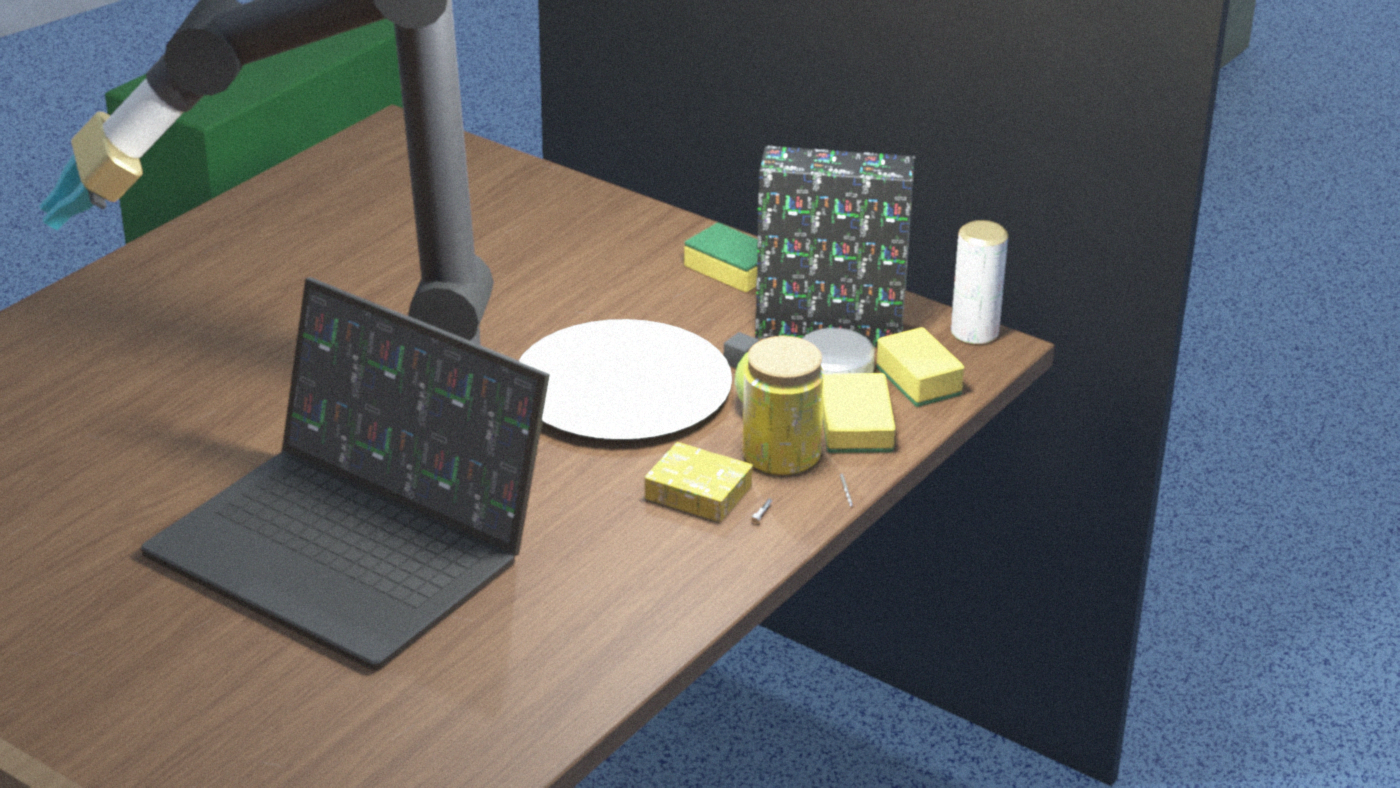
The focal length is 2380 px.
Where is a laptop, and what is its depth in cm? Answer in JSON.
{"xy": [373, 483], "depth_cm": 240.0}
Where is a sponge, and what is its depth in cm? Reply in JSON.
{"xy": [920, 367], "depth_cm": 255.8}
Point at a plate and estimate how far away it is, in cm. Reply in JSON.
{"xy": [629, 378], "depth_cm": 259.7}
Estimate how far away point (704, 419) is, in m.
2.539
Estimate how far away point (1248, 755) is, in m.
3.440
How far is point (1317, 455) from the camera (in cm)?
408.2
